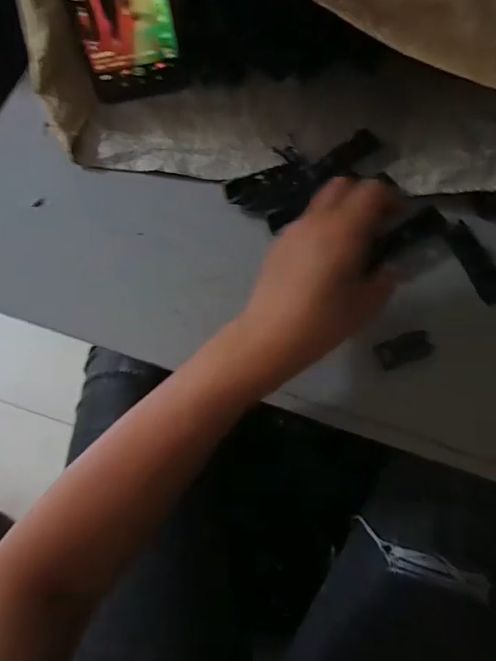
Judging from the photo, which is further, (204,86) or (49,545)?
(204,86)

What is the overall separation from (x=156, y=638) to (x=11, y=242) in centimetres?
36.0

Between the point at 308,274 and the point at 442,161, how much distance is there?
0.185 metres

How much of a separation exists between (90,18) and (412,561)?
0.517 metres

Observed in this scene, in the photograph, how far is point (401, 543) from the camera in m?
0.427

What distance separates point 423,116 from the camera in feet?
1.193

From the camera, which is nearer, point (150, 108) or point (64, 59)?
point (64, 59)

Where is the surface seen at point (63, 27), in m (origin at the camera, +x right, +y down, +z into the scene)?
(-0.144, -0.235, 0.335)

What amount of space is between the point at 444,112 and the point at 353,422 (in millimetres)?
256

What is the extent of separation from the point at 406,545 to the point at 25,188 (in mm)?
444

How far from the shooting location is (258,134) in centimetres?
38.3

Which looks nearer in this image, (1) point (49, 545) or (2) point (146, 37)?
(1) point (49, 545)

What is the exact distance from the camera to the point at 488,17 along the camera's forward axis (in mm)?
220

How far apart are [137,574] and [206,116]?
0.410 m

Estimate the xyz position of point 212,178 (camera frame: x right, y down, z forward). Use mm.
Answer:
(-29, -126, 371)

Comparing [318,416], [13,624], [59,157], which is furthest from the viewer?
[59,157]

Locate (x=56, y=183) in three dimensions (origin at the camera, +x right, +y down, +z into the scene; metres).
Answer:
(-0.160, -0.124, 0.377)

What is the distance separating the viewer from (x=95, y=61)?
14.10 inches

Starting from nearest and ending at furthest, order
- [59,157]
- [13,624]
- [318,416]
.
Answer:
[13,624] < [318,416] < [59,157]

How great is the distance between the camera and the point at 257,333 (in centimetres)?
26.8

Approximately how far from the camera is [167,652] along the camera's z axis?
0.435 meters

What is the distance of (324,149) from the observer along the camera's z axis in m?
0.372

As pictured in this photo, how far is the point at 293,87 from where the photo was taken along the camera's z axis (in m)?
0.387
